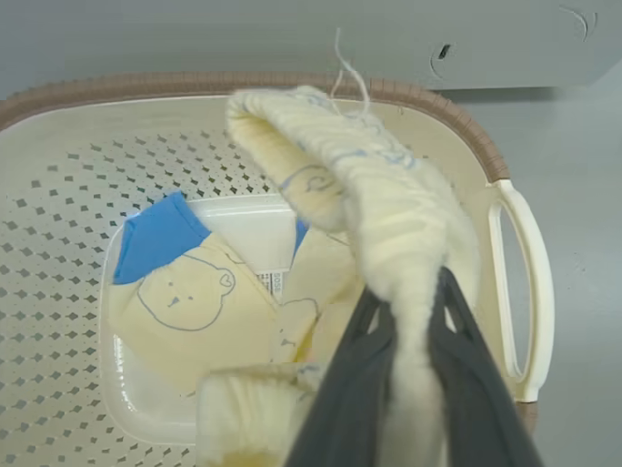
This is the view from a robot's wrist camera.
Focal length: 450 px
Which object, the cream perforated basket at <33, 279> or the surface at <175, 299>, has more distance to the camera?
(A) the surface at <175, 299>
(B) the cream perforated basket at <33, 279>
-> (A) the surface at <175, 299>
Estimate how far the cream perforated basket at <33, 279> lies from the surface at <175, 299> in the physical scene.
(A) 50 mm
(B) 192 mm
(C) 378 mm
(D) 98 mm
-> (D) 98 mm
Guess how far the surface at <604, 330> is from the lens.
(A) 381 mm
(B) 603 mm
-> (A) 381 mm
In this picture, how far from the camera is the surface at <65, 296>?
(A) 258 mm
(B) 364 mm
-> (B) 364 mm
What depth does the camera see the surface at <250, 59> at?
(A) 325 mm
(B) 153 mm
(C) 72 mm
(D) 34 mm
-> (A) 325 mm
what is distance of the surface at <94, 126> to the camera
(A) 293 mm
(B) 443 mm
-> (A) 293 mm
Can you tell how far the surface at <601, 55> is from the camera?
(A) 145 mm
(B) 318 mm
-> (B) 318 mm
